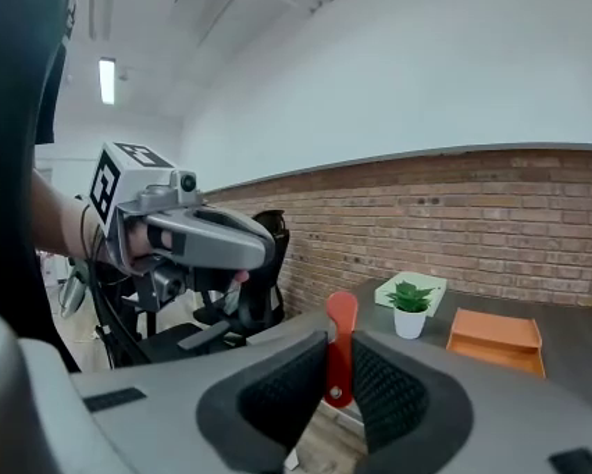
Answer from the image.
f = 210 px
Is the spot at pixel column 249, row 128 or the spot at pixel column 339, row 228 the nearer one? The spot at pixel column 339, row 228
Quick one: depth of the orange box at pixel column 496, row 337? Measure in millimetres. 375 mm
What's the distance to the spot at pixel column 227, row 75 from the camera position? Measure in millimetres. 2322 mm
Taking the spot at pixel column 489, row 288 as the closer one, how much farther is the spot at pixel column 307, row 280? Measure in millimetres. 923 mm
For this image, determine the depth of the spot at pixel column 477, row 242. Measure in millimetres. 755 mm
